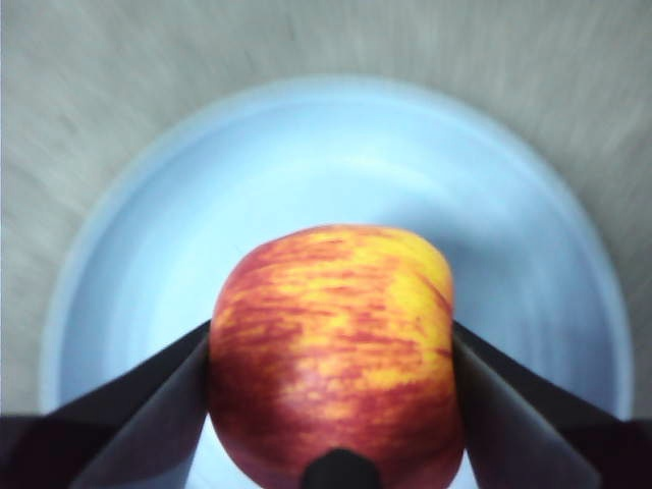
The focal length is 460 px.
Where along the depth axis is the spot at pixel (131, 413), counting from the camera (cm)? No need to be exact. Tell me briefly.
From where the picture was taken, the spot at pixel (131, 413) is about 8 centimeters away.
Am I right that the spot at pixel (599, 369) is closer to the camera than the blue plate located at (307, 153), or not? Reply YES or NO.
YES
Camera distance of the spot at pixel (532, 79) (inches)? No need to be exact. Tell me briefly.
In camera coordinates, the spot at pixel (532, 79) has a depth of 8 inches.
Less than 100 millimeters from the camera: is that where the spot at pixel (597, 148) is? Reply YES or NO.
NO
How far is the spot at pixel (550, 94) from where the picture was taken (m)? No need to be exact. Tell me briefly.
The distance between the lens and the spot at pixel (550, 94) is 0.19 meters.
